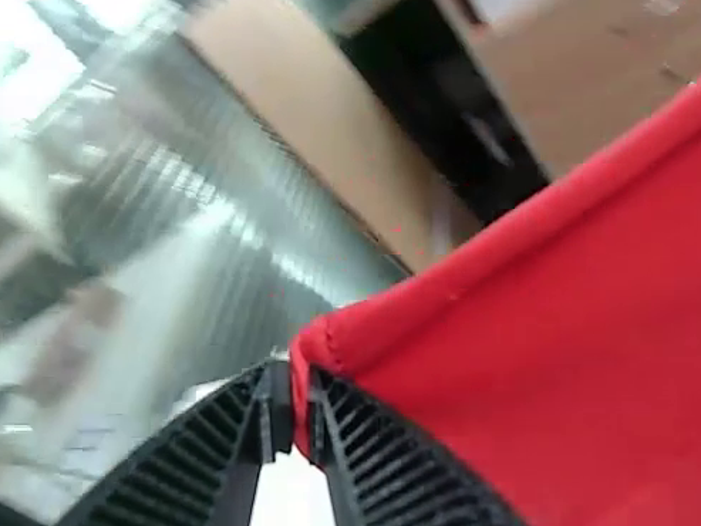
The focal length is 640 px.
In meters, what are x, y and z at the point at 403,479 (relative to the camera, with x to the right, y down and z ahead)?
(0.008, 0.032, 0.093)

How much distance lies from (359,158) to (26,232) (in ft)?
3.47

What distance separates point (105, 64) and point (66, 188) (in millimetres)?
349

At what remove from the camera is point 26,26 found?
1.14 metres

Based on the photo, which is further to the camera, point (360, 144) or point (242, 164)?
point (360, 144)

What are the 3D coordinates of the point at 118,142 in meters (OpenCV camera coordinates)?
(-0.434, -0.225, 1.200)

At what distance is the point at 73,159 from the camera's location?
3.567 feet

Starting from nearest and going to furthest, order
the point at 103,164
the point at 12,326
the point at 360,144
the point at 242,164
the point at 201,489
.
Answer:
1. the point at 201,489
2. the point at 12,326
3. the point at 103,164
4. the point at 242,164
5. the point at 360,144

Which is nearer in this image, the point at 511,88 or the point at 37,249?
the point at 37,249

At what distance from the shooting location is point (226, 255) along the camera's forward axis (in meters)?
1.29

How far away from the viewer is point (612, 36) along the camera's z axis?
1.34m

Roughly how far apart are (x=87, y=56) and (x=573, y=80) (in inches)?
40.04

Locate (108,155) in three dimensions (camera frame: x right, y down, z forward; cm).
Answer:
(-43.9, -19.5, 116.3)

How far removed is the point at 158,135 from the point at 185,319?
41.8 cm

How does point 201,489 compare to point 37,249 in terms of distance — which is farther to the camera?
point 37,249

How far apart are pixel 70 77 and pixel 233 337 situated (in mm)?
562

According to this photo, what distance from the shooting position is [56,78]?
1145 millimetres

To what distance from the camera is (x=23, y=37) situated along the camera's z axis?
1.12m

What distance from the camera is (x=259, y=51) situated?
1.64 m

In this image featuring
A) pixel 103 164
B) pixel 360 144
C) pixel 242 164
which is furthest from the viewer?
pixel 360 144

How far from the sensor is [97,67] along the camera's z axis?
49.03 inches

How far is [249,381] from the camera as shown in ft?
0.40

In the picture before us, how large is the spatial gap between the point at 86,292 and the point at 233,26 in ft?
2.95
